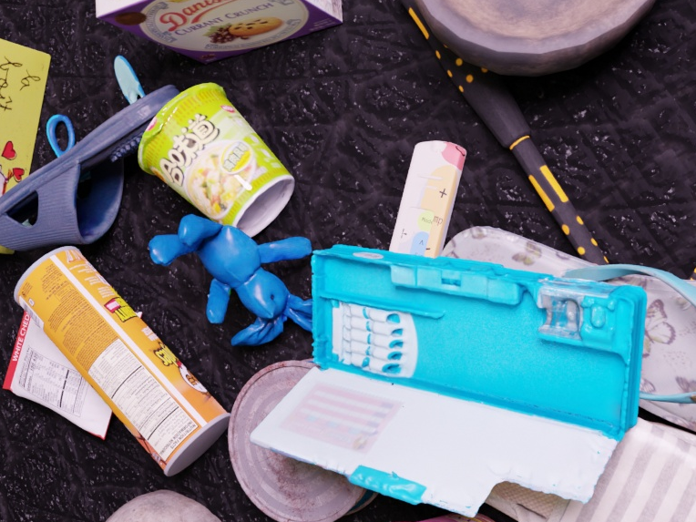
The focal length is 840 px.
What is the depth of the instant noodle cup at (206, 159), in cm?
70.4
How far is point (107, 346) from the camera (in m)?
0.709
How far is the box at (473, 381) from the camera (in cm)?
55.1
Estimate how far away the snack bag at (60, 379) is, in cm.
83.1
